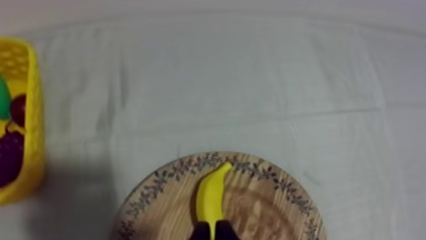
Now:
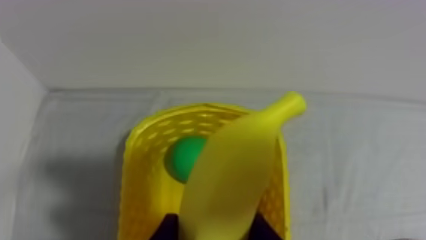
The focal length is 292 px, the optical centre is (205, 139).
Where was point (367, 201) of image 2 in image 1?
[158, 112]
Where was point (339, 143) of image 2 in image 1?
[128, 58]
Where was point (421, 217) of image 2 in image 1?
[236, 126]
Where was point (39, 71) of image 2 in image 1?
out of view
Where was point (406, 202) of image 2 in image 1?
[213, 111]
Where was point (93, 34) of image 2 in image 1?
out of view
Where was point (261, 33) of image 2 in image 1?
out of view
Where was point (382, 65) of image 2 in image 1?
out of view
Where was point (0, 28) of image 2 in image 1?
out of view
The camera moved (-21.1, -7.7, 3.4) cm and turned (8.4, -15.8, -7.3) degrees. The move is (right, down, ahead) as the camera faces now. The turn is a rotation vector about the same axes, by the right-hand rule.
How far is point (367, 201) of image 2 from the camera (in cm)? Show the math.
Same point in image 1: (158, 112)
Lens distortion: too large to triangulate
Estimated depth: about 41.6 cm
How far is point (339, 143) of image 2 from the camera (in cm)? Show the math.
Same point in image 1: (128, 58)
Lens distortion: too large to triangulate
Estimated depth: about 45.6 cm
